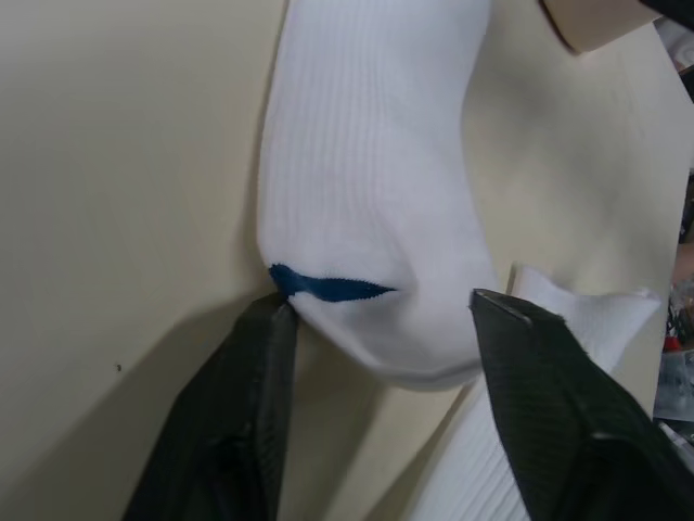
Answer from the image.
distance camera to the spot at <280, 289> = 9 cm
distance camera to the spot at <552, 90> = 26 cm
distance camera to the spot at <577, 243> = 22 cm
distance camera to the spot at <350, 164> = 11 cm
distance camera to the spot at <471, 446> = 13 cm
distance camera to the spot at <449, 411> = 13 cm
